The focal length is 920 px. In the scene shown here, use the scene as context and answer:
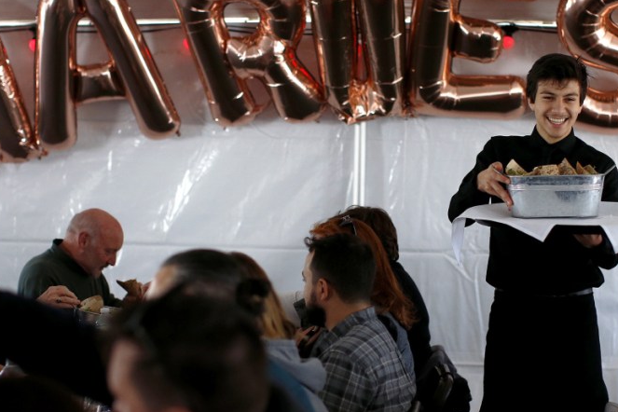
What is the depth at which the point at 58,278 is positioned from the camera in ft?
13.0

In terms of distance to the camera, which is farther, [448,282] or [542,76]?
[448,282]

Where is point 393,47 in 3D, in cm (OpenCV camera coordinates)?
(37, -70, 403)

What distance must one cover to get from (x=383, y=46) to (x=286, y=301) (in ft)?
3.97

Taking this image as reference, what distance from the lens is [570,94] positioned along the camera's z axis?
2.88m

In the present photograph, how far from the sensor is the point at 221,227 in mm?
4516

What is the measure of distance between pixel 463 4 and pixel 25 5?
2.12 metres

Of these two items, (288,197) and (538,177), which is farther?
(288,197)

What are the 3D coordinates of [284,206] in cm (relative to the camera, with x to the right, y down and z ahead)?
(-12, 0, 447)

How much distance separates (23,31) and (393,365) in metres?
3.03

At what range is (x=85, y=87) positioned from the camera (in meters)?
4.44

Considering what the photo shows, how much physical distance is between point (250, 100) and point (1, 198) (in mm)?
1412

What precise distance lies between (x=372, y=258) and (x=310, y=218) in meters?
1.72

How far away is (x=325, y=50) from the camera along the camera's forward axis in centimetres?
409

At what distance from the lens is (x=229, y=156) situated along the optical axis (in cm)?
452

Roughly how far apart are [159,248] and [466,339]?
5.12 ft

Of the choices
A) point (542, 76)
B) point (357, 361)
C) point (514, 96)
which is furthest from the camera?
point (514, 96)

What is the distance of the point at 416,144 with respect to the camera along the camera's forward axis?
4.35 meters

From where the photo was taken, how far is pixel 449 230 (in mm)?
4309

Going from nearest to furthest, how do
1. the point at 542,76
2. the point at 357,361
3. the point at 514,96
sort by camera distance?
the point at 357,361
the point at 542,76
the point at 514,96

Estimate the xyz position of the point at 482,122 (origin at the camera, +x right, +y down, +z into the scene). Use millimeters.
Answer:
(818, -394, 4310)

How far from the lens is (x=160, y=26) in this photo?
4545mm
